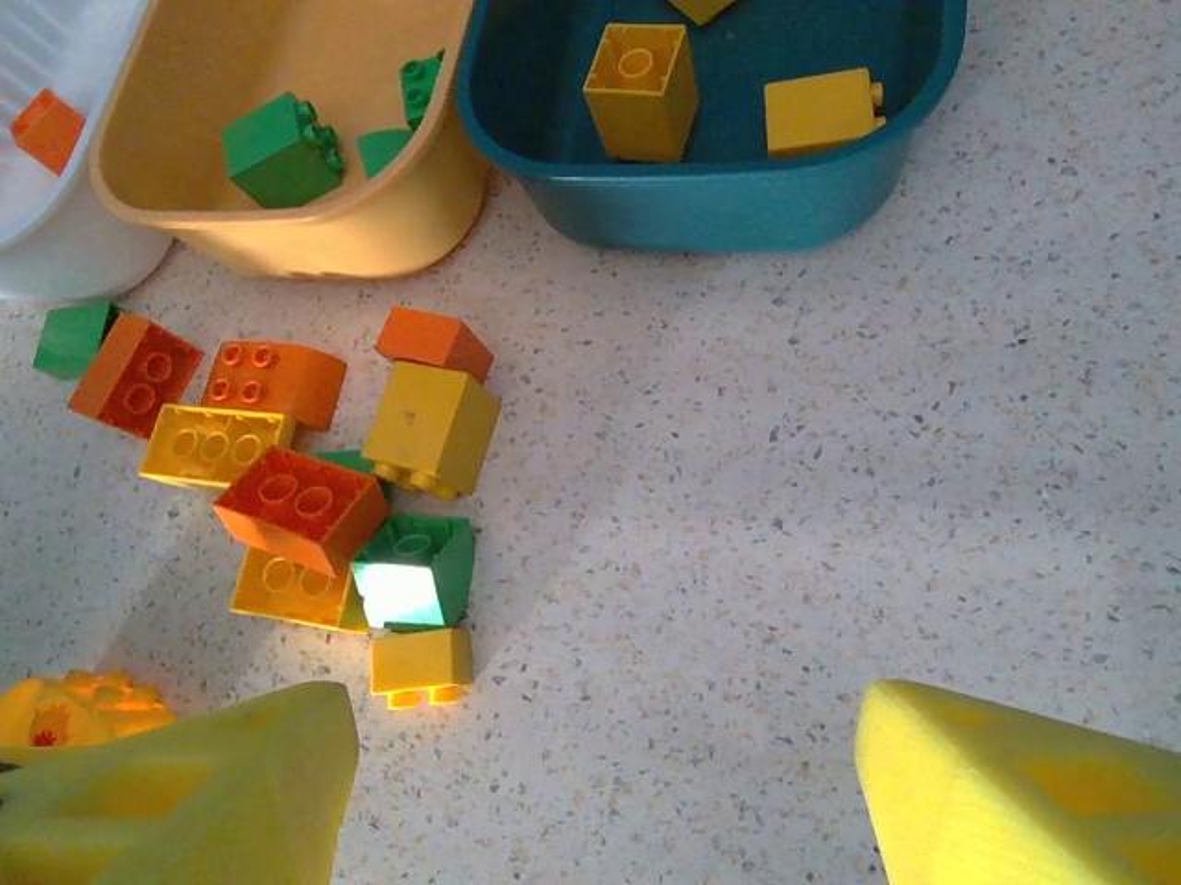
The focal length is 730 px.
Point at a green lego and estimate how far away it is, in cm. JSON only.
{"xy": [285, 157], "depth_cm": 31.6}
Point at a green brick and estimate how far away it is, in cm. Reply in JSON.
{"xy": [412, 572], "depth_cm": 24.0}
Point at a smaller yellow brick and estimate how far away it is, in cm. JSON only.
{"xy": [203, 447], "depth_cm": 29.1}
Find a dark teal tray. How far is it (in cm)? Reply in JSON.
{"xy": [724, 201], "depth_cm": 22.8}
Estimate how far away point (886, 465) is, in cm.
24.0
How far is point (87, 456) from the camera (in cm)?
33.4
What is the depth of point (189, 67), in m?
0.331
